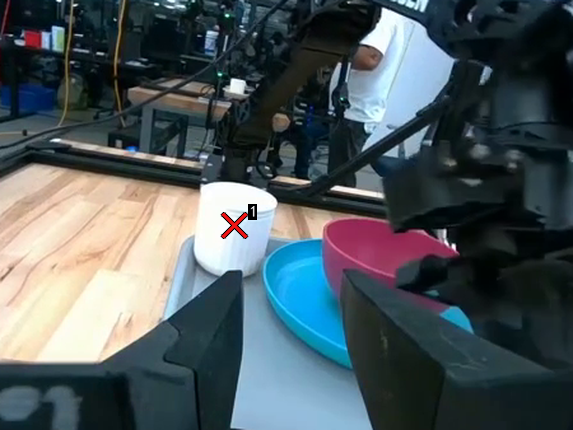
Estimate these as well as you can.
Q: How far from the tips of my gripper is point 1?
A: around 326 mm
